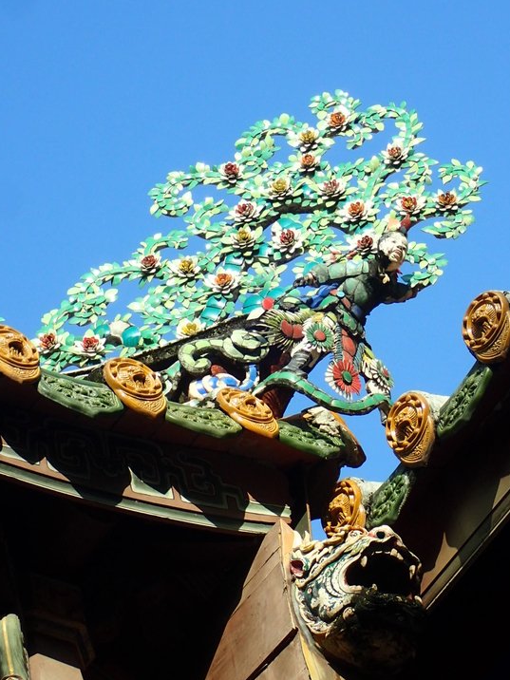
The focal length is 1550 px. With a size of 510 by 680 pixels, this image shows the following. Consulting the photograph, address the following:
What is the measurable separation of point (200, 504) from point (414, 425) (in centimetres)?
107

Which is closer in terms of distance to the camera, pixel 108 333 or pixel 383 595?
pixel 383 595

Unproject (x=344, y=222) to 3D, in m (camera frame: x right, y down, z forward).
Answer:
(0.52, -0.68, 8.94)

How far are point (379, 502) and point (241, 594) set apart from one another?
2.66ft

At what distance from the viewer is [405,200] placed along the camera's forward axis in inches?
353

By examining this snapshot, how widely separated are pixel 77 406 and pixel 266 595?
3.82 ft

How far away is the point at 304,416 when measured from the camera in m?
6.98

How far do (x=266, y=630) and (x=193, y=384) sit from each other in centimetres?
190

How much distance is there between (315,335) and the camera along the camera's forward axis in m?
8.21

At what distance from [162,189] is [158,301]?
3.02 ft

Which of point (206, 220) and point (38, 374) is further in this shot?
point (206, 220)

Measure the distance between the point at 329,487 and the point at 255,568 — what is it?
52 cm

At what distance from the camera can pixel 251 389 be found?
7.88 m

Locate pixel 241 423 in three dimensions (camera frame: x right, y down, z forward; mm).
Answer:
(-57, 356, 6657)

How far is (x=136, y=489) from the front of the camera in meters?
6.45

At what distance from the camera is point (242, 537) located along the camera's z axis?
6.76 meters

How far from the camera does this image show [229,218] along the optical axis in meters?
9.00

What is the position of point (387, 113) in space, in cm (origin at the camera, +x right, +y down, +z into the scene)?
(82, -139, 946)

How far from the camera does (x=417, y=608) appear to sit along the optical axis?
606cm

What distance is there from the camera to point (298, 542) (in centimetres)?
665

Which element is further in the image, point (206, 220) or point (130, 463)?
point (206, 220)
